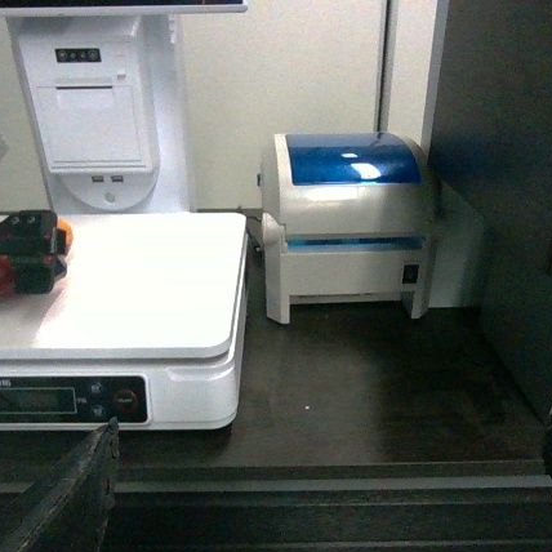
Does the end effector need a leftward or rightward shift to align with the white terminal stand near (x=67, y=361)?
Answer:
Left.
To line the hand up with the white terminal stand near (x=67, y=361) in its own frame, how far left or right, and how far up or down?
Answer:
Left by 0.156 m / down by 0.134 m.
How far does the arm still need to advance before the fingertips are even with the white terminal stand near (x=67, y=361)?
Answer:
0.218 m.
